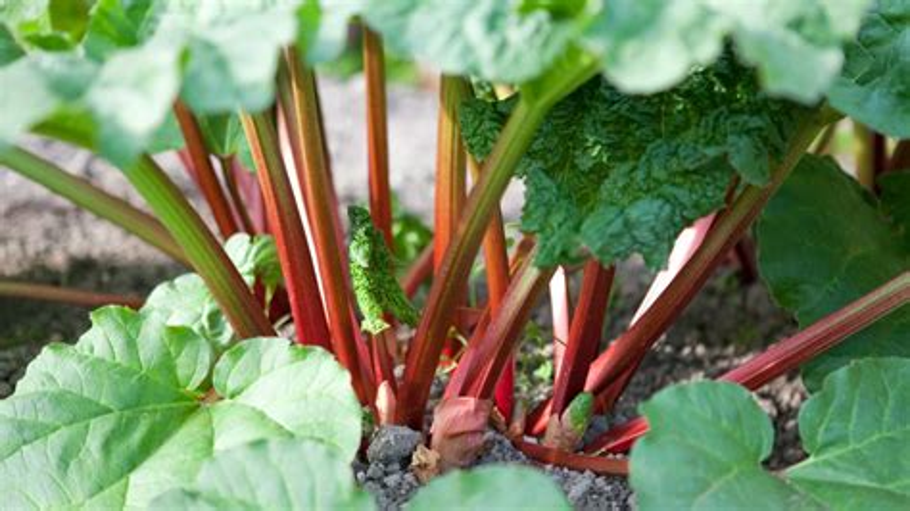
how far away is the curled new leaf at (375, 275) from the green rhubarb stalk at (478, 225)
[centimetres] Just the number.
13.0

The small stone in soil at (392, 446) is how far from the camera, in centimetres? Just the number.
180.9

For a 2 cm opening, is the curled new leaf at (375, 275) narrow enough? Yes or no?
No.

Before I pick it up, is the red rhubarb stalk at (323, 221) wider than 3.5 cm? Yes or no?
No.

